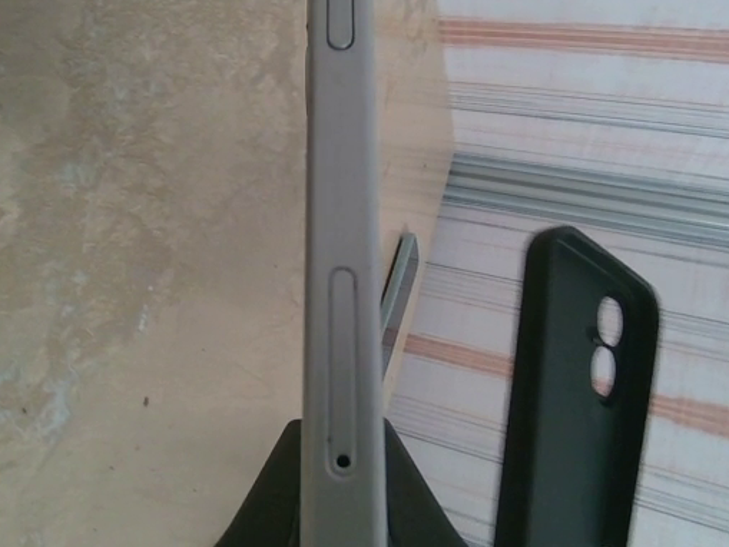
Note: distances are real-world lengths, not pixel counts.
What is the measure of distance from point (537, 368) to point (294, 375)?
0.23 m

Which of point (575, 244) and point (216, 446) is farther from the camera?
point (216, 446)

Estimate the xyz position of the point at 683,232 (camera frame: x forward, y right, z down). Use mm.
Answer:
(757, 419, -54)

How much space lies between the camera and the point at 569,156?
0.73 meters

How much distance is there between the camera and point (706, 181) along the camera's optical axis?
2.309 ft

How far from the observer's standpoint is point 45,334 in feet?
0.51

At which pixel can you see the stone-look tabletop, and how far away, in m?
(90, 198), 0.160 m

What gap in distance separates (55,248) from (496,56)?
529mm

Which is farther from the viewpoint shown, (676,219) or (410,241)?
(676,219)

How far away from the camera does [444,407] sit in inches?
29.96

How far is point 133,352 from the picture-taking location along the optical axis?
0.20 meters

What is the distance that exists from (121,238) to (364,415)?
0.14 meters

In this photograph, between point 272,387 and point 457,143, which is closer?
point 272,387

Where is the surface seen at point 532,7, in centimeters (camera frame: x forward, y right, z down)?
(50.0, 15.0, -23.9)

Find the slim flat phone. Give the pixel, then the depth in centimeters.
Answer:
[341,269], 6.9 centimeters

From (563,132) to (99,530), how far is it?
0.65 m

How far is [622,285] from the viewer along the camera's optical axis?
0.19m

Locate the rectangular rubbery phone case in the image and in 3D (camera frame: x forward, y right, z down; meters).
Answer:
(577, 413), at (0.174, 0.064, 0.042)

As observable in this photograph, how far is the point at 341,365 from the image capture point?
0.07 meters

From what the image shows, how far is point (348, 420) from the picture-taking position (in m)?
0.07
